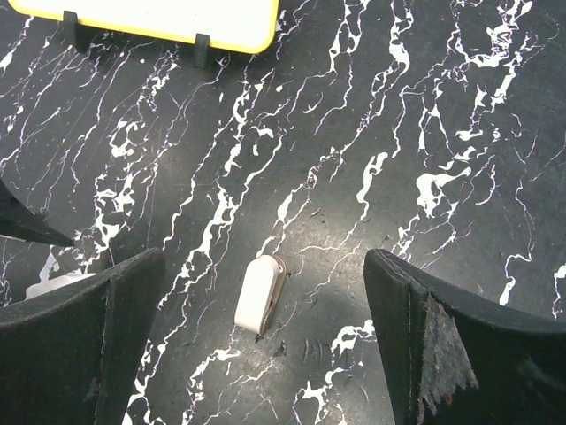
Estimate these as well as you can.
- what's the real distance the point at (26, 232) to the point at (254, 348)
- Just about 7.8 inches.
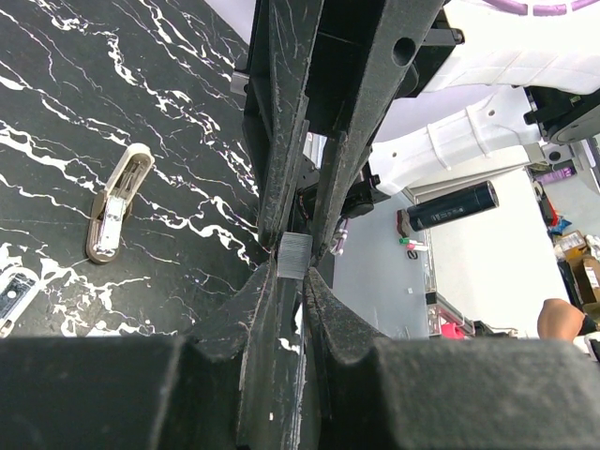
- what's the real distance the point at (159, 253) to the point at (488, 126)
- Just about 15.5 inches.
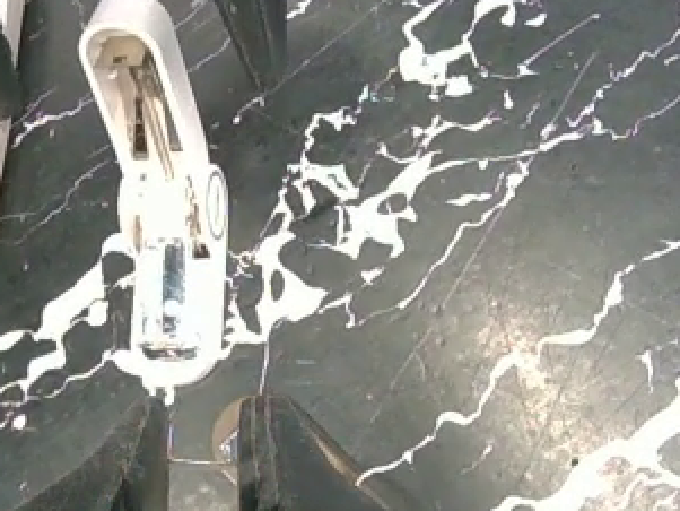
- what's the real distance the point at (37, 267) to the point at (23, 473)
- Just about 2.6 inches.
